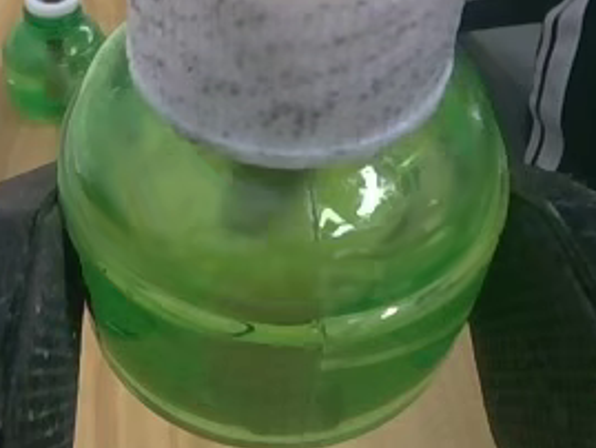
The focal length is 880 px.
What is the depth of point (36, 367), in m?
0.067
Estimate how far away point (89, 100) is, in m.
0.075
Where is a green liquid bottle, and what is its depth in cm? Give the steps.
Location: (278, 307)
Endpoints: (67, 228), (486, 266)
Size in the image = sqrt((486 - 67)^2 + (266 - 228)^2) = 421 px
Actual size: about 3.6 cm
Depth = focal length * actual size / size in the image = 880 * 3.6 / 421 = 7.5 cm
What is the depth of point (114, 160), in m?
0.071
